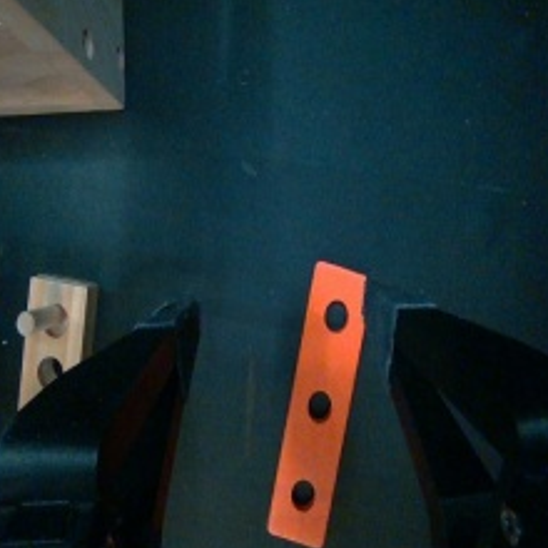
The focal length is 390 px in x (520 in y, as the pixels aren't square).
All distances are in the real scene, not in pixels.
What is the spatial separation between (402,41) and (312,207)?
0.242 ft

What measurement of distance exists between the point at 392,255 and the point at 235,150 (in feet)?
0.282

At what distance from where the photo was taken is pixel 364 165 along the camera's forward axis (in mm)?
190

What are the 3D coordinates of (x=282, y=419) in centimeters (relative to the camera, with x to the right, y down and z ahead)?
(0.4, 5.4, 19.7)

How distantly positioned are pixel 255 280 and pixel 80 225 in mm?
93

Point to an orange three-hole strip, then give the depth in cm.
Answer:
(320, 404), 19.4 cm

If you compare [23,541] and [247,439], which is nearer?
[23,541]

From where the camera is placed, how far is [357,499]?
197 mm

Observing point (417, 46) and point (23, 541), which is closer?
point (23, 541)

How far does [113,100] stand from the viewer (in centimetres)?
18.2

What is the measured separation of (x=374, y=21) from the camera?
0.188 m

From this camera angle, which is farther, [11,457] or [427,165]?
[427,165]

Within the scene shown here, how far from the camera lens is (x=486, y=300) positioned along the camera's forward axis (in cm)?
19.0

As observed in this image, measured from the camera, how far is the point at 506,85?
0.610ft

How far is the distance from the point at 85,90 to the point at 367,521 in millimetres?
203

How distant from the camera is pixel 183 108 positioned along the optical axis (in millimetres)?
193

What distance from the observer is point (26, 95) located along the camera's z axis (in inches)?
6.77

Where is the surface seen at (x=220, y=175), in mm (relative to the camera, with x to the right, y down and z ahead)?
(-27, -37, 194)
